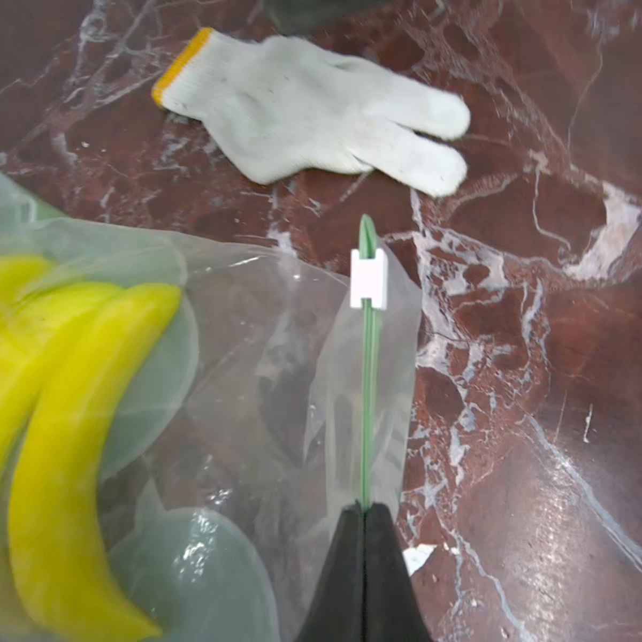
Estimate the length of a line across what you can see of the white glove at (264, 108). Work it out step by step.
Physical span ≈ 20.9 cm
Opposite edges: (153, 97), (465, 130)
Span in pixels = √((465 - 153)² + (130 - 97)²) = 314 px
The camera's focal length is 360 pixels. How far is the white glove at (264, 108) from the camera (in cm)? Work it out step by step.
Distance from the camera = focal length × physical span / span in pixels = 360 × 20.9 / 314 = 24.0 cm
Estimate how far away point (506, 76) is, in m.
0.243
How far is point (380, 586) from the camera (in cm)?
6.8
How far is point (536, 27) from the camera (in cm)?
25.6
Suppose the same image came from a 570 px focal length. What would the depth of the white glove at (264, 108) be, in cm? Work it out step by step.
Distance from the camera = focal length × physical span / span in pixels = 570 × 20.9 / 314 = 37.9 cm
